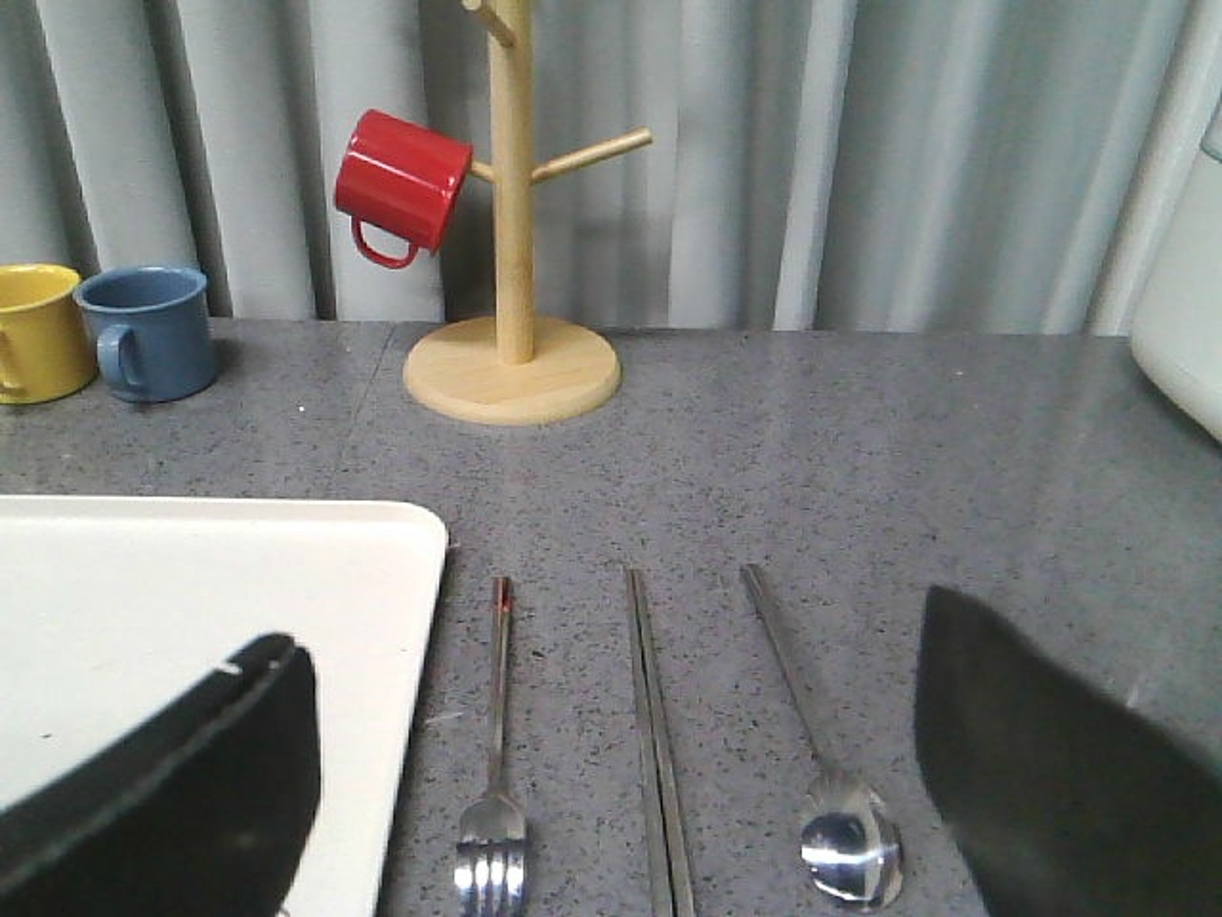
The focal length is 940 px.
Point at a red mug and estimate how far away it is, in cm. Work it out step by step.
Location: (401, 176)
Edge pixels: (339, 172), (452, 214)
Span in pixels = √((452 - 339)² + (214 - 172)²) = 121 px
Real span ≈ 7.1 cm
Depth = focal length × real span / span in pixels = 940 × 7.1 / 121 = 55.2 cm
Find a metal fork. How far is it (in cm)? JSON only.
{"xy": [489, 868], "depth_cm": 32.9}
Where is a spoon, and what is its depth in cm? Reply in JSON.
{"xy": [850, 835], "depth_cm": 34.7}
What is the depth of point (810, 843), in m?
0.346
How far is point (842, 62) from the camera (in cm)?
63.7
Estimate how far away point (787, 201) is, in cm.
70.0
